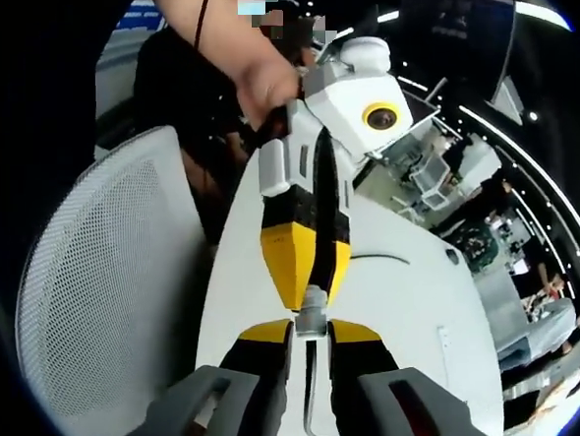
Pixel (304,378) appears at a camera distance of 231 mm.
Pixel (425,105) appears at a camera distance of 457 mm.
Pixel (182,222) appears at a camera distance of 307 mm.
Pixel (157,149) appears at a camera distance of 214 mm.
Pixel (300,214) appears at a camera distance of 113 mm.
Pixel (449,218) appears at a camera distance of 2535 mm.
